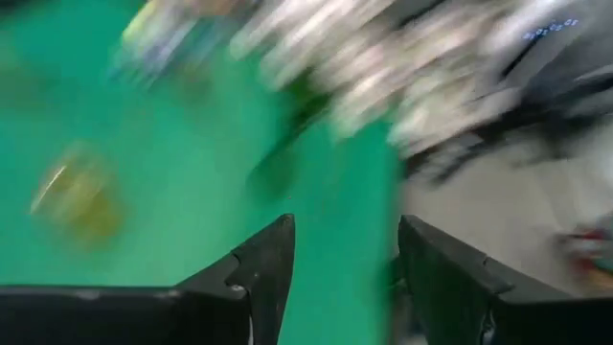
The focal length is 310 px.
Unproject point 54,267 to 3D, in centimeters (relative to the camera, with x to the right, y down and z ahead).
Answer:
(-27.6, 10.0, 33.1)

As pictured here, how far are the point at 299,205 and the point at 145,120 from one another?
0.276m

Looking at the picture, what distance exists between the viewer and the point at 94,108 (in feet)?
1.521

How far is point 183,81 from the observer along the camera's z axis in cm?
55.9

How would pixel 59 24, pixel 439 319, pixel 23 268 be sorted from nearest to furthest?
pixel 439 319, pixel 23 268, pixel 59 24

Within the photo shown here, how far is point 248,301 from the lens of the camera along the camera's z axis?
0.063 metres

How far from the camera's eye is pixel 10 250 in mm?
328

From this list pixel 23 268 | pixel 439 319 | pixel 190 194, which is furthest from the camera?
pixel 190 194

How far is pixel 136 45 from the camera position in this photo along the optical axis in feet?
1.827

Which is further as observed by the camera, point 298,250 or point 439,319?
point 298,250

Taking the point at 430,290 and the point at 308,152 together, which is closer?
the point at 430,290

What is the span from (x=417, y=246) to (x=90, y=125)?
51.1 cm

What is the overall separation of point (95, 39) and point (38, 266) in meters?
0.417

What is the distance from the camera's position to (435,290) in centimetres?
7.4

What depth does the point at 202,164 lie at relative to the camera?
47.1 centimetres

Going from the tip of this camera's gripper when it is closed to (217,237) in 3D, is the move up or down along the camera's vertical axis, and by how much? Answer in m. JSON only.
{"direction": "down", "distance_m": 0.064}

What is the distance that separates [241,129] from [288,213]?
17.4 cm

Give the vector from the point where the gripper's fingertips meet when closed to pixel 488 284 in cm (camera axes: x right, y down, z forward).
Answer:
(2.4, 0.2, -5.0)

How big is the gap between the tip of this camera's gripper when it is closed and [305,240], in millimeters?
355

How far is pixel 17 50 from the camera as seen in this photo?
48.0cm

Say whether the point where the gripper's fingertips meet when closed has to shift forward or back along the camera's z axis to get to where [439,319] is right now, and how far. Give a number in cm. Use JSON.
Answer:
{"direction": "back", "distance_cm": 3.7}

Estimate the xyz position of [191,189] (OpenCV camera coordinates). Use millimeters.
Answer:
(-169, 20, 441)

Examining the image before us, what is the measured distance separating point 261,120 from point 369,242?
0.942 feet

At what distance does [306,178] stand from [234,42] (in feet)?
1.239

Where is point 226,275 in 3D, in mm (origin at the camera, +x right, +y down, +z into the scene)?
(-17, 21, 64)

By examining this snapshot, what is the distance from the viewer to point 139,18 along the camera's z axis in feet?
1.869

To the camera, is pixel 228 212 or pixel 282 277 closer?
pixel 282 277
